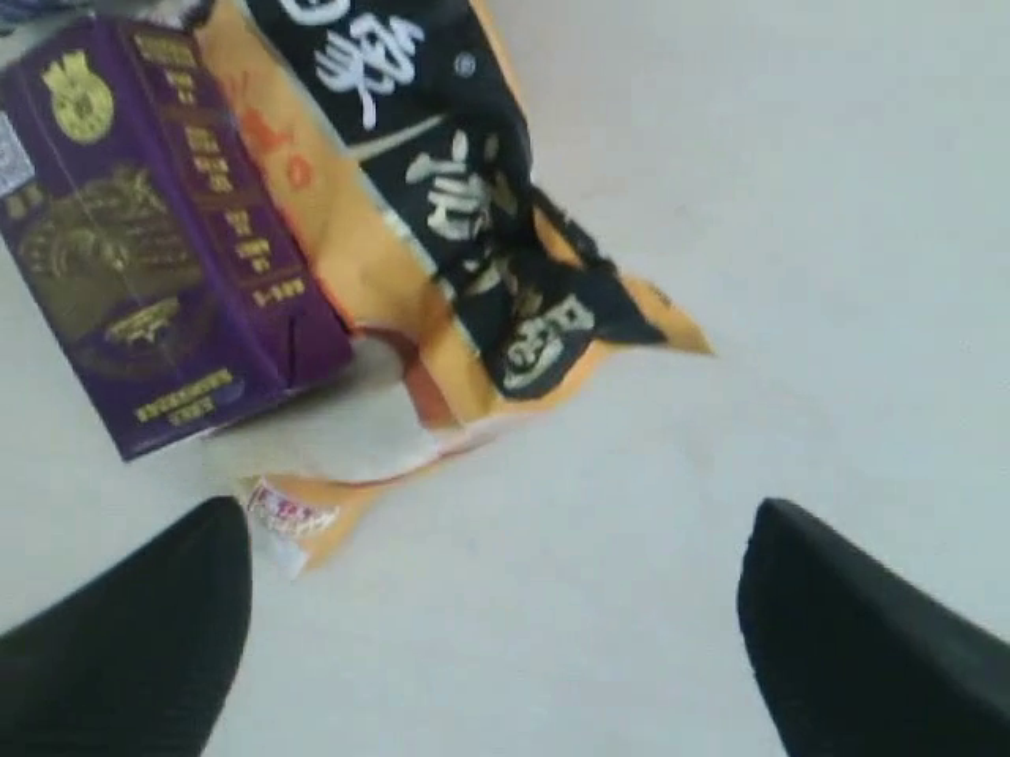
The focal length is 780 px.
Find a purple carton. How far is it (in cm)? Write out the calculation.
Pixel: (177, 292)
Edges: (47, 43), (244, 417)
Size in the image = √((244 - 47)² + (417 - 43)²) = 423 px
True size ≈ 9.0 cm
Depth = focal length · true size / size in the image = 780 · 9.0 / 423 = 16.6 cm
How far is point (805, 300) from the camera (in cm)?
19.0
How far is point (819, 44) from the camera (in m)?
0.185
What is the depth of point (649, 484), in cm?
20.7
